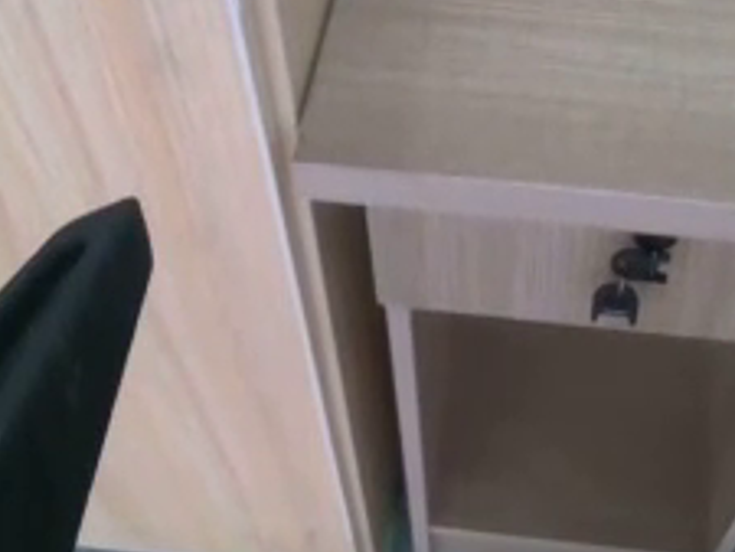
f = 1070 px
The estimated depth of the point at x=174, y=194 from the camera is 0.54m.
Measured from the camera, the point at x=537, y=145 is 0.50m away.
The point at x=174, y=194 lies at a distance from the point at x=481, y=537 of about 0.58m.
